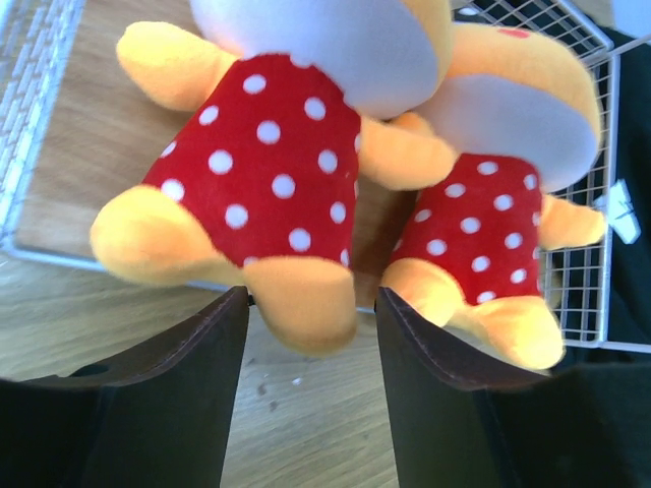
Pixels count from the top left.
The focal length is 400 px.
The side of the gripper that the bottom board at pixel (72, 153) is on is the left.
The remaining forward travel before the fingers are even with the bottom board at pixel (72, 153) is 5.5 cm.
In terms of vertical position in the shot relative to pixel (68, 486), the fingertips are further up.
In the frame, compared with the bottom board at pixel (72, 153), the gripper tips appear lower.
